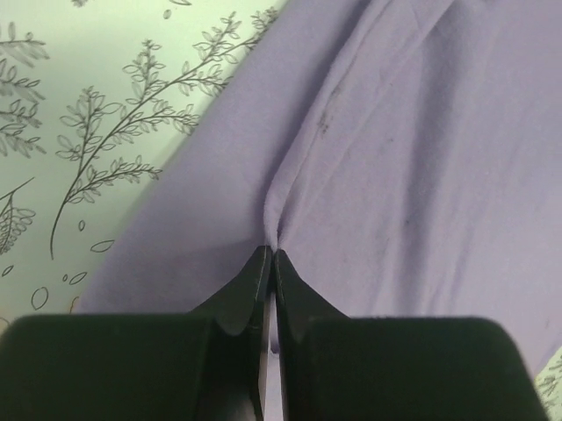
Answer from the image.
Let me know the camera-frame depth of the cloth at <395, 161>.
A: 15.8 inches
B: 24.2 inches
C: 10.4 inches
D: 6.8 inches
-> D
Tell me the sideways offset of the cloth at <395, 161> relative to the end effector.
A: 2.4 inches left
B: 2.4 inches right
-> B
